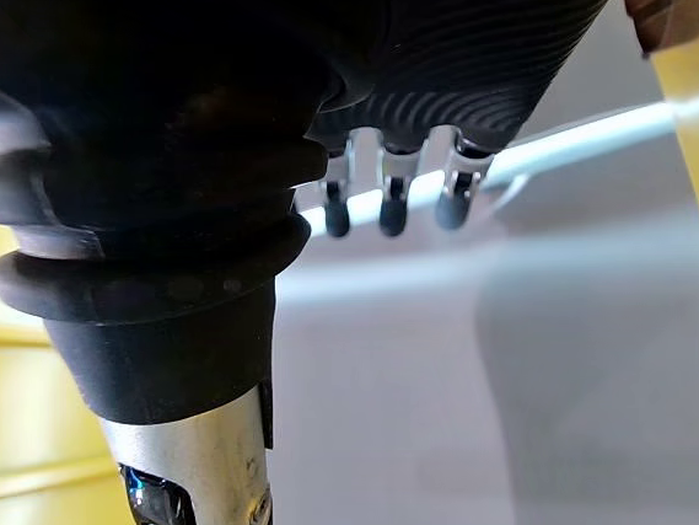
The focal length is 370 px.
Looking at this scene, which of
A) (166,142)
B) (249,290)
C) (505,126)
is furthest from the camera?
(505,126)

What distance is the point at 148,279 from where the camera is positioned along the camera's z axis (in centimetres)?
6.2

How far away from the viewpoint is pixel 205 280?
0.065 m

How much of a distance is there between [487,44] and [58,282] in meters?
0.087

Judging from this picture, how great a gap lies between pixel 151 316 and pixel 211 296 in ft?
0.035

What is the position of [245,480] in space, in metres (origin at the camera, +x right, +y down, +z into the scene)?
(-0.029, 0.061, 0.101)

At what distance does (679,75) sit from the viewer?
0.143m

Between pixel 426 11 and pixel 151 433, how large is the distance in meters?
0.107

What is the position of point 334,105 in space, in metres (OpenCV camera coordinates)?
(-0.003, -0.029, 0.070)

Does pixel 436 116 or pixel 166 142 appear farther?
pixel 436 116

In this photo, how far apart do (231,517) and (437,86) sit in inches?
4.77

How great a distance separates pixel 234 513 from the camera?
0.098m

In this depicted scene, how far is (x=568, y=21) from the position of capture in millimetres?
68

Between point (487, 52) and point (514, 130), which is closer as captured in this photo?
point (487, 52)

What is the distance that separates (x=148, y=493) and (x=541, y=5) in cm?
13.5

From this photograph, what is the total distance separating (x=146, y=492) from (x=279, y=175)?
0.089 meters

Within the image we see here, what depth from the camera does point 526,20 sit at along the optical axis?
6.7cm

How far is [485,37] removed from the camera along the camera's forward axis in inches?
2.76

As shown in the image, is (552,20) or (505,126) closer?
(552,20)

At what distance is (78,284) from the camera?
5.9cm

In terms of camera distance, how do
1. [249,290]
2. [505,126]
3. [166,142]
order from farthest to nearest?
1. [505,126]
2. [249,290]
3. [166,142]

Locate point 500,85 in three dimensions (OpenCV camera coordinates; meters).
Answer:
(0.034, -0.040, 0.086)

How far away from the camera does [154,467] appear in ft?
0.301
